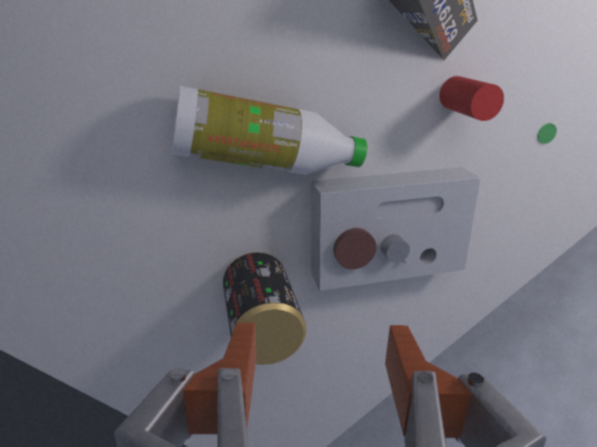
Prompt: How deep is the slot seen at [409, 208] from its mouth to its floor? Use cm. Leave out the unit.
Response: 0.6

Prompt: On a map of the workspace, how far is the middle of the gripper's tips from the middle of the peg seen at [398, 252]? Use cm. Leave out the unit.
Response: 21.2

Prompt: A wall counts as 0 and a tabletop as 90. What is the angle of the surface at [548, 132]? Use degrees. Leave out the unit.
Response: 90

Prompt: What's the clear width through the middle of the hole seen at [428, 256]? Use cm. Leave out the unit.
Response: 2.2

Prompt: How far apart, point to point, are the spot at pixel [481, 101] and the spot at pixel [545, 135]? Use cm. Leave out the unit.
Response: 15.8

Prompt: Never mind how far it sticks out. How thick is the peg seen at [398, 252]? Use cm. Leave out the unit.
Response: 2.8

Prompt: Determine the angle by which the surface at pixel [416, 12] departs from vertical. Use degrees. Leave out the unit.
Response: 0

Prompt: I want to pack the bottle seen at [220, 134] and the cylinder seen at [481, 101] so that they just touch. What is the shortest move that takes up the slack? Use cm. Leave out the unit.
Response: 10.1

